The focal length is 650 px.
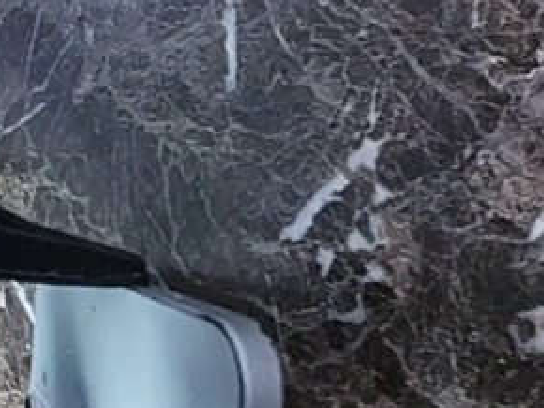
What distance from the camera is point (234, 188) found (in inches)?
7.79

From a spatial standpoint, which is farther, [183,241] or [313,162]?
[183,241]

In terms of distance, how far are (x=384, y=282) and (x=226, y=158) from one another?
0.225 feet

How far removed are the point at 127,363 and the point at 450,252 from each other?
78mm

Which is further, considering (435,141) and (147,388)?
(435,141)

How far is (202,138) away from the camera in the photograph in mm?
211

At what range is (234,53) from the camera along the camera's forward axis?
208 mm

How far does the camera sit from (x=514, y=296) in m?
0.14

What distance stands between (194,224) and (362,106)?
0.07 metres

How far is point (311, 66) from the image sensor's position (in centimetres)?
18.6

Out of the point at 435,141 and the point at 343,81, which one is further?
the point at 343,81

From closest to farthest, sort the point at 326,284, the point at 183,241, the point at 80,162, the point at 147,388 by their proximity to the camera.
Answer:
1. the point at 147,388
2. the point at 326,284
3. the point at 183,241
4. the point at 80,162

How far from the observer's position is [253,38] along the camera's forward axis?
203 millimetres

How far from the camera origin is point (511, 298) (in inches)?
5.41

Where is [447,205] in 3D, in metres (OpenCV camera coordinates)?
(0.042, 0.001, 0.152)

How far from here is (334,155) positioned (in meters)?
0.18

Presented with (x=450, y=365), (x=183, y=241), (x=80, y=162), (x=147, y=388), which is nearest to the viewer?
(x=147, y=388)

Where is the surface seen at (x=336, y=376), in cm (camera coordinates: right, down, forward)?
(1.7, 4.5, 16.3)

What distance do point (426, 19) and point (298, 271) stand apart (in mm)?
76

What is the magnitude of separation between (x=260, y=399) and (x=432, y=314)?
0.07 m

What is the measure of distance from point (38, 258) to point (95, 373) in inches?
1.52

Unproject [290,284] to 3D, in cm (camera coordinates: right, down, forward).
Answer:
(0.5, 2.2, 17.8)

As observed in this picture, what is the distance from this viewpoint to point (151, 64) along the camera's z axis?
0.24m
